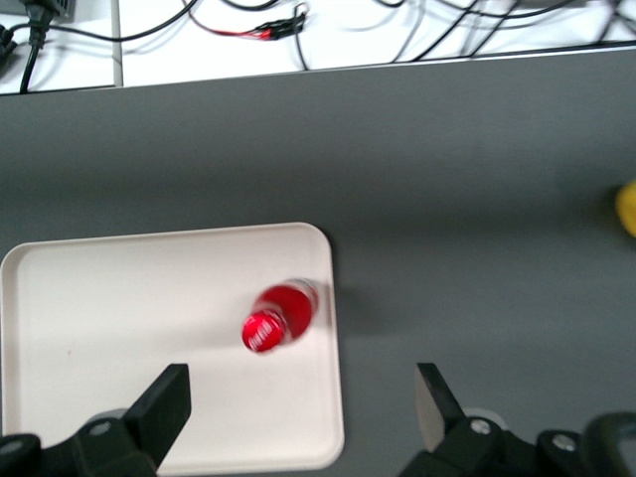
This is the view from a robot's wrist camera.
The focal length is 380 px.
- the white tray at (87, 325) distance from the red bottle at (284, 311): 29.0 cm
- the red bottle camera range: 27.9 cm
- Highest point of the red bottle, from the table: 18.1 cm
